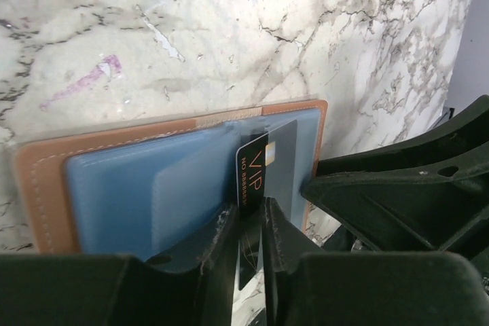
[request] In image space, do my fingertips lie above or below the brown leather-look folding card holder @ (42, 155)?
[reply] below
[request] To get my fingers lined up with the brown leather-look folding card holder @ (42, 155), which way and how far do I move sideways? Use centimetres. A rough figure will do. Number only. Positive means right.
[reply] -6
